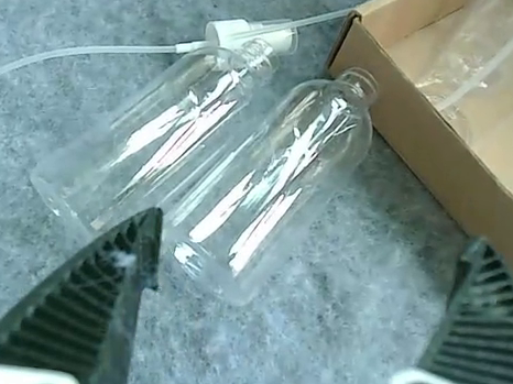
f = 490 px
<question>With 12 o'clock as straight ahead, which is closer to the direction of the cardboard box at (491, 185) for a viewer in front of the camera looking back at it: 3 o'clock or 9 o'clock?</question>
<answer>9 o'clock</answer>
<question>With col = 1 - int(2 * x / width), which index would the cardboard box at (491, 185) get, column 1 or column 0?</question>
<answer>Column 0</answer>
